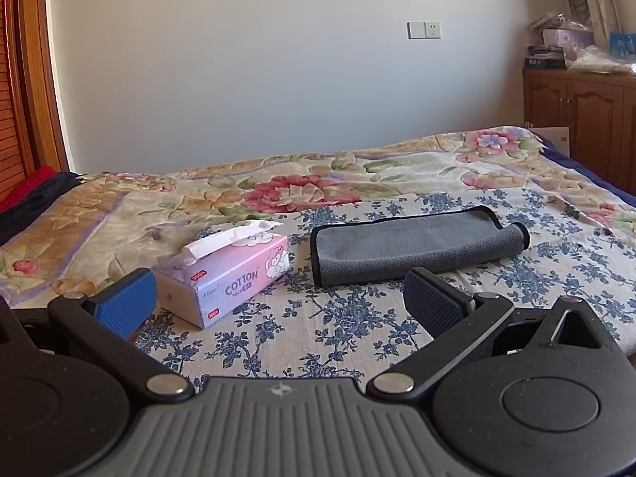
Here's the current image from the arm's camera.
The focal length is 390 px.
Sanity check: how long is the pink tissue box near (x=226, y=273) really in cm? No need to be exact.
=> The longest side of the pink tissue box near (x=226, y=273) is approximately 17 cm.
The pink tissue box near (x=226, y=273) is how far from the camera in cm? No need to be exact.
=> The camera sees the pink tissue box near (x=226, y=273) at a depth of 41 cm.
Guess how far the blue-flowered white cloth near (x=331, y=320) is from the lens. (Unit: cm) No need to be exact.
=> From the viewpoint of this photo, the blue-flowered white cloth near (x=331, y=320) is 39 cm away.
